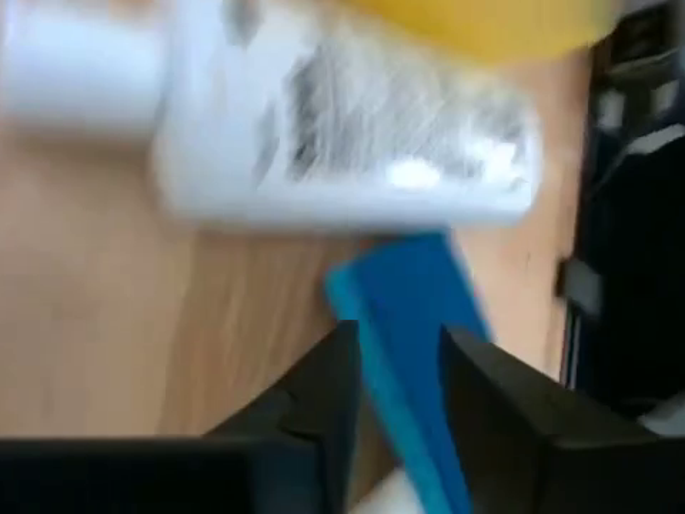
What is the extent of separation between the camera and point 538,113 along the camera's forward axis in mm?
282

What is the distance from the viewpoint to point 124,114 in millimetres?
105

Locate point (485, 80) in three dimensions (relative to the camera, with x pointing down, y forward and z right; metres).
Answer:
(-0.070, 0.181, 0.057)

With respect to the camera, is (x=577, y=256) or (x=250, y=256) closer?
(x=250, y=256)

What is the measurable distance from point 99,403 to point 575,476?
0.112 meters

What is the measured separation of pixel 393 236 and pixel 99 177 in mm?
105

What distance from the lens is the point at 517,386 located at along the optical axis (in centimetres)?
7.0

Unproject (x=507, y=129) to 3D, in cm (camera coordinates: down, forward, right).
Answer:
(-5.0, 17.9, 6.5)

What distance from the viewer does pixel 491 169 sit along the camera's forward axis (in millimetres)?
179

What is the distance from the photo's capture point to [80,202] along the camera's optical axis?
4.63 inches

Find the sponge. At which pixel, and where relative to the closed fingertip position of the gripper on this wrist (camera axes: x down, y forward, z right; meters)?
[401,356], offset (0.013, 0.044, 0.005)

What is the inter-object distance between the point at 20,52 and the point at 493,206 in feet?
0.510

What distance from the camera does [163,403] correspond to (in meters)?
0.129

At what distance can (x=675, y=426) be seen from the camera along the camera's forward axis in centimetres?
63.0

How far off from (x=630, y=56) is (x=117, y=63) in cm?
32.5

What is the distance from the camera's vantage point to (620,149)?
12.09 inches

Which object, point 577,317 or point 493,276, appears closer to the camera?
point 493,276

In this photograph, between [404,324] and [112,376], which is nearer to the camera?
[112,376]
